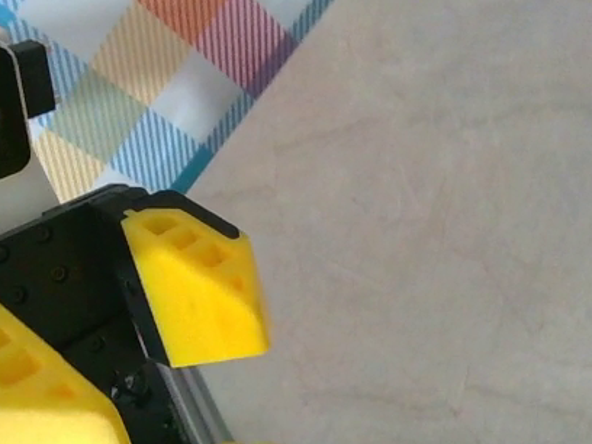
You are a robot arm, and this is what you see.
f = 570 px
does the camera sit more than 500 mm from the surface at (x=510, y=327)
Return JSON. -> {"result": false}
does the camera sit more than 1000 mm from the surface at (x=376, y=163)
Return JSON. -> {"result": false}
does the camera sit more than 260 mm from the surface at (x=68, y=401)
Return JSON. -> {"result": false}
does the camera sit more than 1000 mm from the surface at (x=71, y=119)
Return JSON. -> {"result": false}
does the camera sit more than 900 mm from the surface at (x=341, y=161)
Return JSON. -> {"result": false}
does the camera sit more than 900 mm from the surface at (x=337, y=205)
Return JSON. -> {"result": false}
